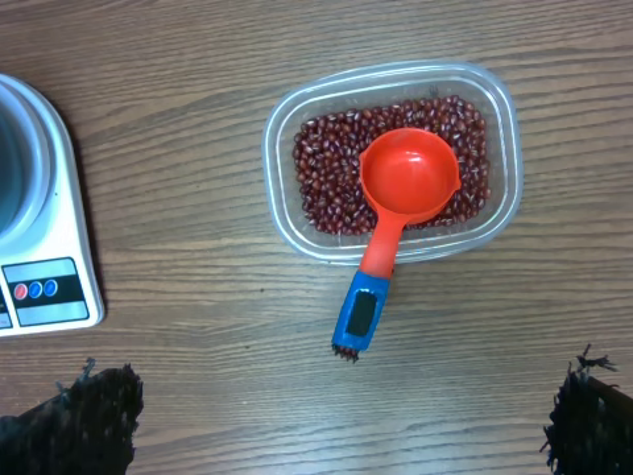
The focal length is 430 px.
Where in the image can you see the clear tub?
[280,198]

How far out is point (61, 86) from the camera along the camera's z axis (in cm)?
38.4

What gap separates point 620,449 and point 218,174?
1.094ft

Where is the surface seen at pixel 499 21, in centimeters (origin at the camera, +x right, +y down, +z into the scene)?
(13.8, -16.3, 31.0)

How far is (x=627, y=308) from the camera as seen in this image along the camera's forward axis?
307mm

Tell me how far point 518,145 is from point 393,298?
15.2cm

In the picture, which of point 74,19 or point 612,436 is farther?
point 74,19

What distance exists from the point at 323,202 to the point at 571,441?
24.1cm

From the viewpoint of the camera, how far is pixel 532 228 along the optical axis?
0.317m

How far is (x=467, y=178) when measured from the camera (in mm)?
287

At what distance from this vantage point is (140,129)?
0.373 m

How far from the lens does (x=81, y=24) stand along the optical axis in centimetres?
37.6

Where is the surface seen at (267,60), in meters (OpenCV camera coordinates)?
(-0.039, -0.143, 0.347)

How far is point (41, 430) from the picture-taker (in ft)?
0.228

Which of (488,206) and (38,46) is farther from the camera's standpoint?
(38,46)

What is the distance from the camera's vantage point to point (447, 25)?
1.043 ft

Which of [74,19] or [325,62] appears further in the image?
[74,19]

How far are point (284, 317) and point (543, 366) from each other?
0.695 ft
